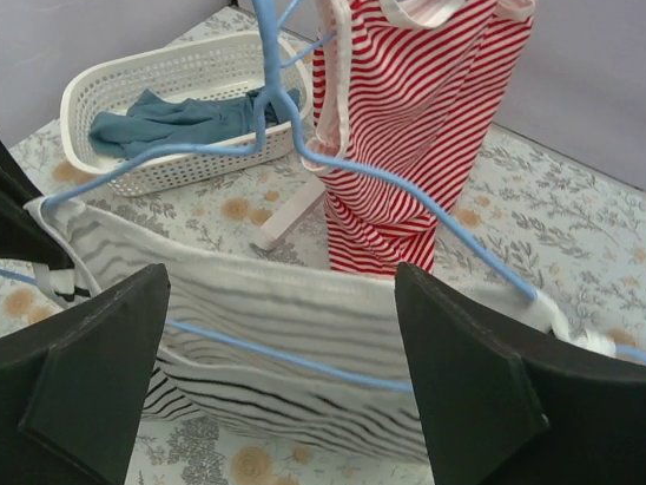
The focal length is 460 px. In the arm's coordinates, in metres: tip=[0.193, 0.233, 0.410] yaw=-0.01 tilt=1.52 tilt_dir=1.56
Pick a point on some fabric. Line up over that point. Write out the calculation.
Fabric: at (412, 74)
Going straight down, the gripper lands at: (308, 470)
Gap right in the picture ≈ 0.105 m
Gap up in the picture ≈ 0.270 m
Picture right, in the arm's axes = (cos(yaw), sin(yaw)) = (cos(-0.01), sin(-0.01)) = (1.000, -0.010)
Picture up, in the arm's axes = (-sin(yaw), cos(yaw)) = (0.010, 1.000)
Move = gap right · picture right + gap up · picture up = 0.105 · (1.000, -0.010) + 0.270 · (0.010, 1.000) = (0.108, 0.269) m
New position = tip + move = (0.193, 0.233) + (0.108, 0.269) = (0.301, 0.502) m
Distance to move = √(0.108² + 0.269²) = 0.290 m
Already lined up (within 0.02 m)? 0.290 ≥ 0.02, so no
